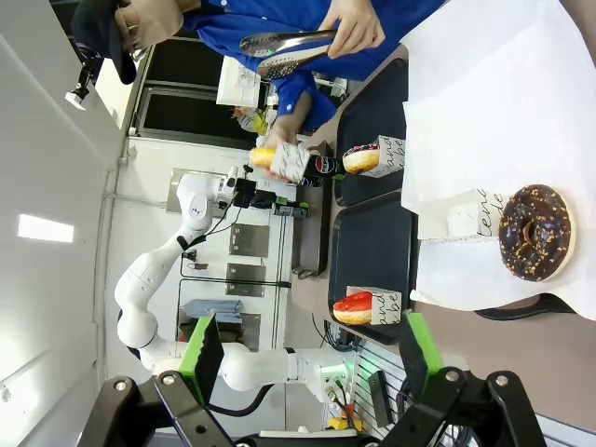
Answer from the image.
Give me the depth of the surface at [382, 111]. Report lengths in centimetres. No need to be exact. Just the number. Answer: 64
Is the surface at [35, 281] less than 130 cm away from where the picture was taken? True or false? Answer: false
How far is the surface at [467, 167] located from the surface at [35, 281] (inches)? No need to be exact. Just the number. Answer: 118
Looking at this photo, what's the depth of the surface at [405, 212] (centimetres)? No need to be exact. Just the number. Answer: 54
